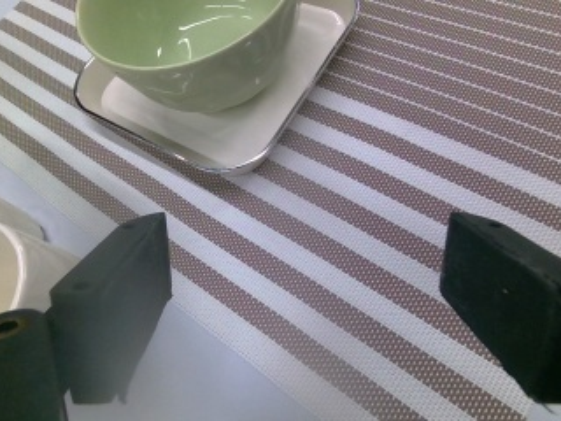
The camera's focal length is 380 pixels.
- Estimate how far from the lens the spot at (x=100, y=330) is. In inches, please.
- approx. 2.6 in
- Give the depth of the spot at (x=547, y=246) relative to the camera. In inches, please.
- approx. 6.8 in
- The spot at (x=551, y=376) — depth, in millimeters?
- approx. 71 mm
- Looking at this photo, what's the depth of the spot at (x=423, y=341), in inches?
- approx. 6.5 in
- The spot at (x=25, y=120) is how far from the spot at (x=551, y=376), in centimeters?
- approx. 32.0 cm
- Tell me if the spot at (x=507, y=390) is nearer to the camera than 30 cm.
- yep
